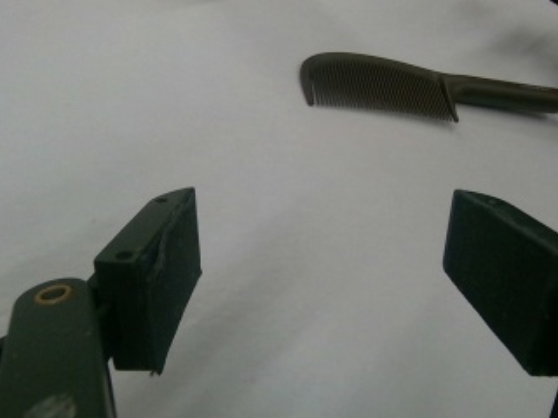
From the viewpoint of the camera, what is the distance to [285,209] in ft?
0.588

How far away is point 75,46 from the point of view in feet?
0.665

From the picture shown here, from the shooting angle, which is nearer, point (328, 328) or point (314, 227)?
point (328, 328)

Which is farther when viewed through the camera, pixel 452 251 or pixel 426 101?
pixel 426 101

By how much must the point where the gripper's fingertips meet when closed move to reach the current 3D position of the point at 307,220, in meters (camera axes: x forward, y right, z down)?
(0.068, 0.002, 0.003)

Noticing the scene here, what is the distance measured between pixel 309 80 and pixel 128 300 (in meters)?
0.197

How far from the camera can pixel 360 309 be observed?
16.1 cm

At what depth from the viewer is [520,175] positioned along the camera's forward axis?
9.81 inches

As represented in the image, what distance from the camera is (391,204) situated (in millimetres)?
201

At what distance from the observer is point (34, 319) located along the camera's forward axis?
6.1 cm

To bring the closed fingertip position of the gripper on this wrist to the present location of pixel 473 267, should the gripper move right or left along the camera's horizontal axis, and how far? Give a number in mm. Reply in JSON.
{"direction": "right", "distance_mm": 36}

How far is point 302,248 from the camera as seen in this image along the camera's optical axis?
0.557ft

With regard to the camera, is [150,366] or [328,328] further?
[328,328]

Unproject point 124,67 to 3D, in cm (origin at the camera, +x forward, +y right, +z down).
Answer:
(20.3, -8.2, -7.6)

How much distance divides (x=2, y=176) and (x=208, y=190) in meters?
0.081

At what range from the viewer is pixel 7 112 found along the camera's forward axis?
16.7 cm

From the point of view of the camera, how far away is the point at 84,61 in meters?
0.198

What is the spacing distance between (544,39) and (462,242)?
41.8cm

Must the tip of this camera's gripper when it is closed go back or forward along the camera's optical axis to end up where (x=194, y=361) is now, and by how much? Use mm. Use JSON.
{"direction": "forward", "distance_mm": 20}

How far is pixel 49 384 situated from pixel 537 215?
264mm

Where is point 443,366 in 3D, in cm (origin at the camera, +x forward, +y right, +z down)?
(15.6, 6.9, 6.6)

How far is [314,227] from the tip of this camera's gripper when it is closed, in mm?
67

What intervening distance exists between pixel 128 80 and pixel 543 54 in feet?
1.274

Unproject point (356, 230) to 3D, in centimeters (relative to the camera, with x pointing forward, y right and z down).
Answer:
(18.4, 3.8, 1.1)

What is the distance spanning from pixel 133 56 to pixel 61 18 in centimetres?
4.7

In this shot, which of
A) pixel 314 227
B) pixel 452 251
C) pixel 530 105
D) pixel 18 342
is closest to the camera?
pixel 18 342

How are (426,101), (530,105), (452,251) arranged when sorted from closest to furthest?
(452,251)
(426,101)
(530,105)
